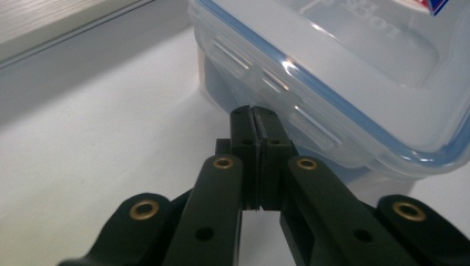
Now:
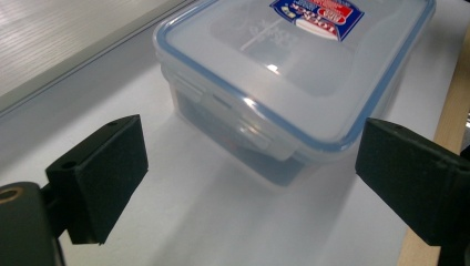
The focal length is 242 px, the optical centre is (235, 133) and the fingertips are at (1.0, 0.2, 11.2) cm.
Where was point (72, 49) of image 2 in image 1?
[82, 3]
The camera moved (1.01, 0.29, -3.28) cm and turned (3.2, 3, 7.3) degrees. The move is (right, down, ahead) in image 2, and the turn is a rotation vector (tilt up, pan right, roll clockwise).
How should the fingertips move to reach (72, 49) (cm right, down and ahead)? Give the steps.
Same point in image 1: (82, 3)
Lens distortion: small
Corrected for the turn = (82, 3) rotated by (-3.2, -3, -7.3) degrees = (53, 37)
Shift in x = 53 - 72 = -19 px
Pixels from centre = 53 - 235 = -182 px
Depth = (focal length * move right - pixels from centre * move ahead) / shift = (242 * 1.01 - (-182) * (-3.28)) / (-19) = (244.42 - 596.96) / (-19) = -352.54 / (-19) = 18.6 cm
Right of the camera: about -12.7 cm
Down from the camera: about -6.5 cm
From the fingertips = (right, down, depth) - fingertips = (-12.7, -6.5, 18.6) - (1.0, 0.2, 11.2) = (-13.7, -6.7, 7.4) cm
Between the fingers? no
